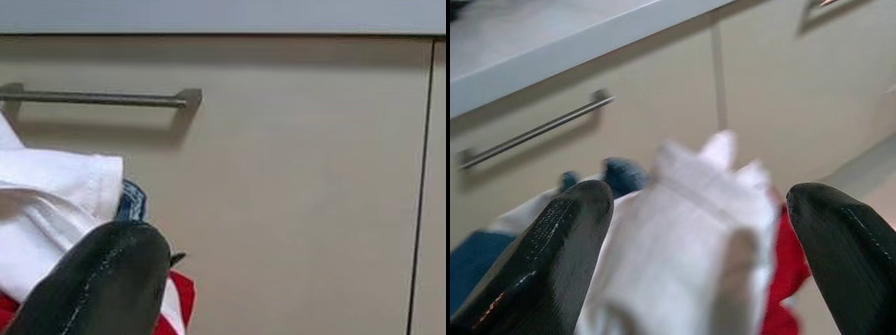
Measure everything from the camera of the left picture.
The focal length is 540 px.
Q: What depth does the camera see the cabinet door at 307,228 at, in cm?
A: About 46.5 cm
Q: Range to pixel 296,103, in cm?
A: About 42.8 cm
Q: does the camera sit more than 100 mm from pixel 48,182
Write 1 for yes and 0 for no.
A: 1
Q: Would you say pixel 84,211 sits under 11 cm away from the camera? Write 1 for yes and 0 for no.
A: 0
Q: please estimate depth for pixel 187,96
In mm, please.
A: About 453 mm
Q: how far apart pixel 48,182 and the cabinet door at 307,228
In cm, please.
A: About 27.5 cm
